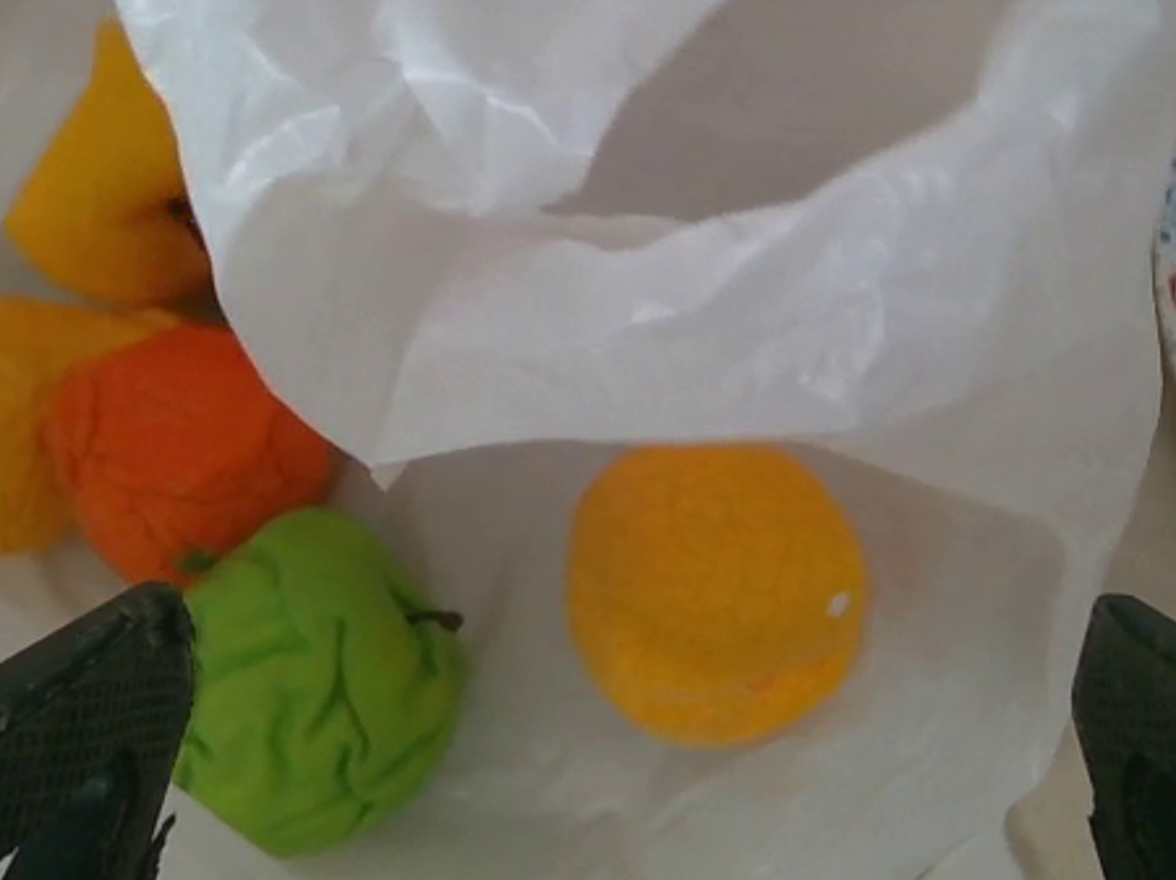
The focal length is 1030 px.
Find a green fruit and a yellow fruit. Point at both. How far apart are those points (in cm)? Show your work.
Green fruit: pixel (327, 667), depth ~ 20.6 cm
Yellow fruit: pixel (717, 562), depth ~ 21.3 cm
Offset across the image ~ 8.1 cm
Depth offset = 21.3 - 20.6 = 0.7 cm
Straight-line distance = sqrt(offset across the image**2 + depth offset**2) = sqrt(8.1**2 + 0.7**2) = 8.1 cm
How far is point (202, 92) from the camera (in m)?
0.121
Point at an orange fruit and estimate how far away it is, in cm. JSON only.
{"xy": [176, 453], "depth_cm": 23.8}
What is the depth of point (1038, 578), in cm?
24.1
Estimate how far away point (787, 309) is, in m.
0.145
